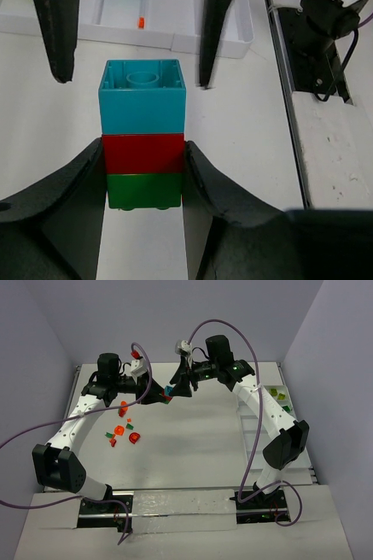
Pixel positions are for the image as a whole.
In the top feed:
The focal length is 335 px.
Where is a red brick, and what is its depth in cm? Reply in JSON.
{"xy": [142, 143], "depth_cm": 13.0}
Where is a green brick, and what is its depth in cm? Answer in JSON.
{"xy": [143, 190], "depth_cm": 14.1}
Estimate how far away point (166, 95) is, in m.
0.120
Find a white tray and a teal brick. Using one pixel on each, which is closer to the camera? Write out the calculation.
White tray: at (9, 18), depth ≈ 51.9 cm
Teal brick: at (142, 98), depth ≈ 12.0 cm
Depths: 12.0 < 51.9
Closer: teal brick
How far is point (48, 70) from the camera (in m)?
0.519
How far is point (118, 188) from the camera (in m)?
0.140
